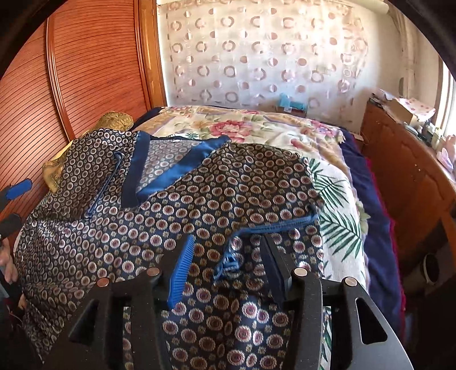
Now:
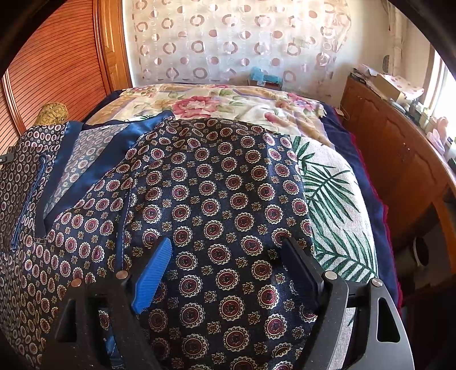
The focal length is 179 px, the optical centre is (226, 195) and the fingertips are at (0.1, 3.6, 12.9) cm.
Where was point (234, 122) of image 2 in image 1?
[272, 147]
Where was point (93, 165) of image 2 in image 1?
[176, 166]
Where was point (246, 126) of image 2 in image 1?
[280, 150]
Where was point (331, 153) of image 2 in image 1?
[335, 170]
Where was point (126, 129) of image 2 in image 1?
[200, 145]
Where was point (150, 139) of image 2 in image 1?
[220, 153]
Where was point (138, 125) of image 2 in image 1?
[208, 143]
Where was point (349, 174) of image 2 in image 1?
[345, 183]
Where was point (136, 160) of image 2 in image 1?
[212, 165]
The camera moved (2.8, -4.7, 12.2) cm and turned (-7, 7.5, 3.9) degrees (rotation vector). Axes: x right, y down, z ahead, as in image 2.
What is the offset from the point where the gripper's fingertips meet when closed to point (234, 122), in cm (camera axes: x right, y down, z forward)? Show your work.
Match in image 1: (272, 147)
Lens distortion: too large to triangulate
Depth ≈ 21.1 cm
Right of the camera ≈ 0.9 cm
Down from the camera ≈ -9.1 cm
Offset = (right, down, depth) - fingertips = (0.9, -9.1, 21.1) - (0.1, 3.6, 12.9) = (0.8, -12.7, 8.2) cm
Would closing now pinch that exact spot? no
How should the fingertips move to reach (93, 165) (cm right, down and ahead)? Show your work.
Match in image 1: (176, 166)
Lens distortion: too large to triangulate
Depth ≈ 17.5 cm
Right of the camera ≈ -16.6 cm
Down from the camera ≈ -3.7 cm
Offset = (right, down, depth) - fingertips = (-16.6, -3.7, 17.5) - (0.1, 3.6, 12.9) = (-16.7, -7.3, 4.6) cm
Would closing now pinch that exact spot? no
